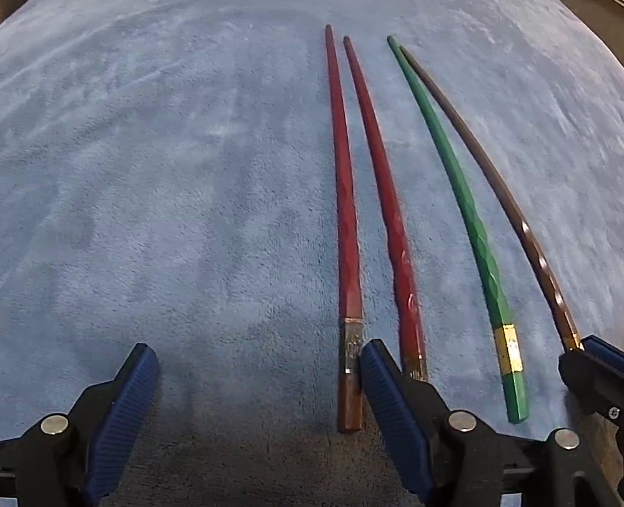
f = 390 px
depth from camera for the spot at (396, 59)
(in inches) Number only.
8.9
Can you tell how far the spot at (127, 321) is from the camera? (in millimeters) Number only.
128
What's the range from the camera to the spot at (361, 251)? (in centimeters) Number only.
15.5
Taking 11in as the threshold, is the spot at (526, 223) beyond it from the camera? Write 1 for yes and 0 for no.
0
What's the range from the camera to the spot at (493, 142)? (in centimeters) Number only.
20.0
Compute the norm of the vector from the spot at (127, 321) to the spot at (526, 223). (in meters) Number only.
0.188
